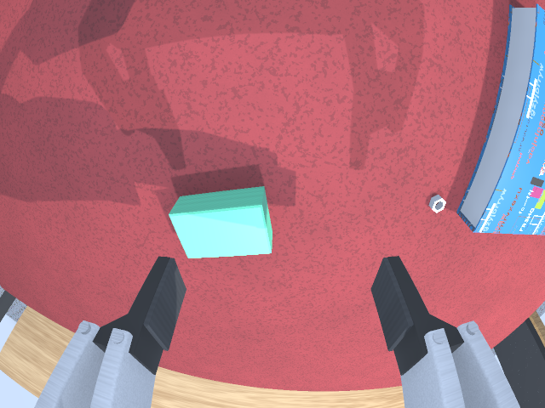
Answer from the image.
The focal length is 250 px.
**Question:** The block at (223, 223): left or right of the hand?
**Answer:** left

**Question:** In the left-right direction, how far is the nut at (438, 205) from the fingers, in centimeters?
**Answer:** right 10.5

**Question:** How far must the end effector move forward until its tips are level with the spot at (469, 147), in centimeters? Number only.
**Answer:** 5.3

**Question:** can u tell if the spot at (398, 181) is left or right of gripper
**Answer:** right

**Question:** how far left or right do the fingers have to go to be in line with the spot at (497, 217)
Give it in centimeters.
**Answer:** right 14.3

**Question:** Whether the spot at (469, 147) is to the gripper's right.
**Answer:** Yes.

